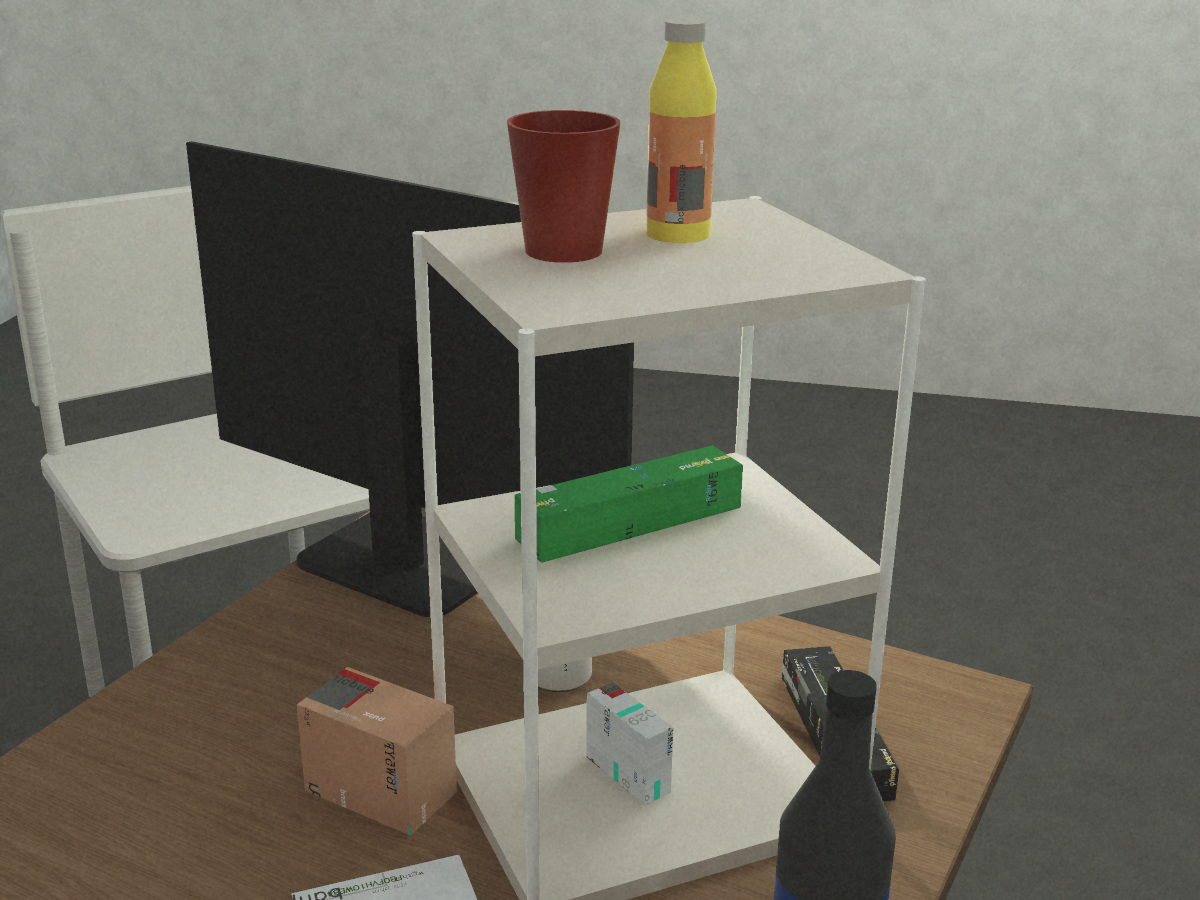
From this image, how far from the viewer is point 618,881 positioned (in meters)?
1.123

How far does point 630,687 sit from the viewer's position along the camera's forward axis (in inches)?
55.11

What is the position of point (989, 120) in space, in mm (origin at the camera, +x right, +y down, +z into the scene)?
(937, -792, 3383)

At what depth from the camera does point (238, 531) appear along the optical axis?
6.592ft

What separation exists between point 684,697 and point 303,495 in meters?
0.929

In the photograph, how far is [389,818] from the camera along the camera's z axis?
3.943 ft

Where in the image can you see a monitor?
[354, 360]

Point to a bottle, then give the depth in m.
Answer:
[838, 809], 0.895 m

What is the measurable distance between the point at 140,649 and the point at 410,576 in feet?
2.057

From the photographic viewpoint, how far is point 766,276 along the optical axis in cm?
100.1

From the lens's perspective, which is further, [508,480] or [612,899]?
[508,480]

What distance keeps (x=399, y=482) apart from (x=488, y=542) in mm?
427

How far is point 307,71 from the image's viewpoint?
12.090 feet

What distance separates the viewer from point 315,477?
84.96 inches

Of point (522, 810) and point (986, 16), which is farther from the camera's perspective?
point (986, 16)

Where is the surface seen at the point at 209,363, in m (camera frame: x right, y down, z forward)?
(-0.644, -0.143, 2.321)

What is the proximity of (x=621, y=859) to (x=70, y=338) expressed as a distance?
1.423 m

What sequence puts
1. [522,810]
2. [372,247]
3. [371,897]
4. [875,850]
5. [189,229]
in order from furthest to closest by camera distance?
[189,229] > [372,247] > [522,810] > [371,897] > [875,850]

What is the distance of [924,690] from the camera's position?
1400mm
